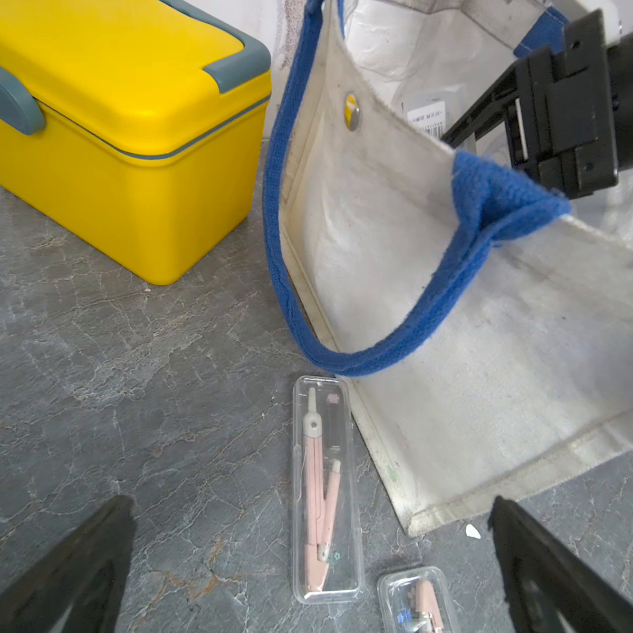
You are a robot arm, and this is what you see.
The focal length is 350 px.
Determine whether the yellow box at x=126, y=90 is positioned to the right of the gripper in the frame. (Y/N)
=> N
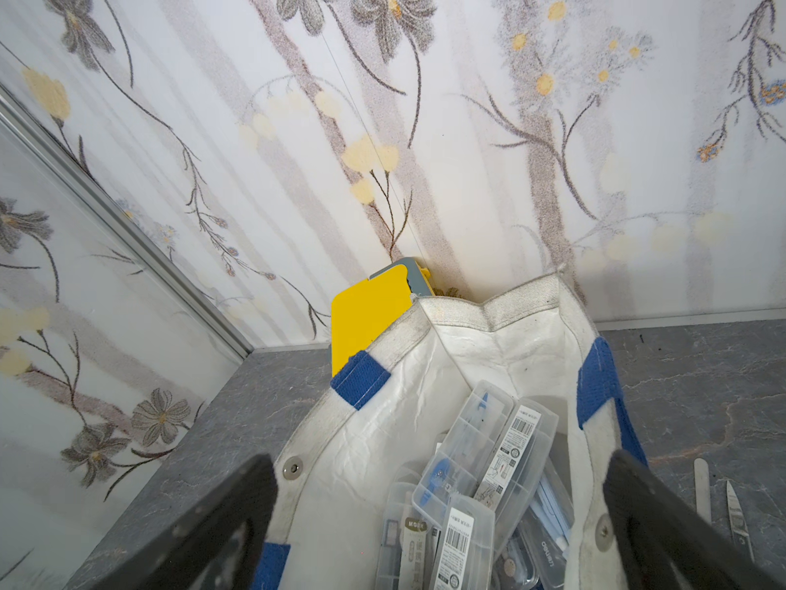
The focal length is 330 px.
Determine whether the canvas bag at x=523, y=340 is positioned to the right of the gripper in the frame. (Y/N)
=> Y
